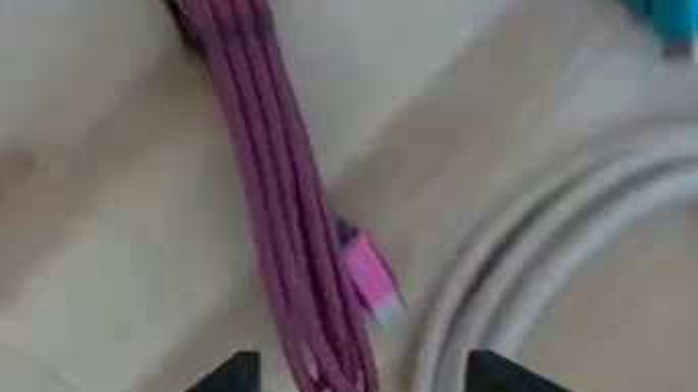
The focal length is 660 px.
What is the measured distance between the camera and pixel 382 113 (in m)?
0.155

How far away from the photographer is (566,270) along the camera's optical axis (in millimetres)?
160

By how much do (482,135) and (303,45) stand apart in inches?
1.93

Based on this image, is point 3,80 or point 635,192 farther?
point 635,192

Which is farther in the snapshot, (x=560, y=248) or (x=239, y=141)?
(x=560, y=248)

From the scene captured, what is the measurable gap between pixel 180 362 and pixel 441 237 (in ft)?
0.235

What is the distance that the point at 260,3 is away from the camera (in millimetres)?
135

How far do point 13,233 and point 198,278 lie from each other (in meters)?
0.042

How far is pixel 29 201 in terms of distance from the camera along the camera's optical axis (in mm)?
137

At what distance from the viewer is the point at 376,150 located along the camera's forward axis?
157mm

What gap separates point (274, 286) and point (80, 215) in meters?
0.045

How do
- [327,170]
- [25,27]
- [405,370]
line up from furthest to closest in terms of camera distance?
[405,370] > [327,170] > [25,27]

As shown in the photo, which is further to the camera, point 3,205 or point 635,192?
point 635,192

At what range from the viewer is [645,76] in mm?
173

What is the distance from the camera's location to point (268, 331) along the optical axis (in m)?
0.161

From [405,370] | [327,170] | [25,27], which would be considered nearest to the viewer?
[25,27]

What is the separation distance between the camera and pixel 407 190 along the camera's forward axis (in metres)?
0.162

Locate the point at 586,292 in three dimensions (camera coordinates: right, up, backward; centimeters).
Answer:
(6.4, -2.7, -18.3)

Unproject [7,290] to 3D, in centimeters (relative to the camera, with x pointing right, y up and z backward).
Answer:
(-7.6, -2.1, -14.1)

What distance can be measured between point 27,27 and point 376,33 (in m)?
0.073

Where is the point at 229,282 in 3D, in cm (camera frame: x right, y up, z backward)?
(-2.9, -2.1, -15.5)

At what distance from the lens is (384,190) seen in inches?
6.30

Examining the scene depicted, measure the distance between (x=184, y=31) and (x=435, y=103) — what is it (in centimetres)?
5.9
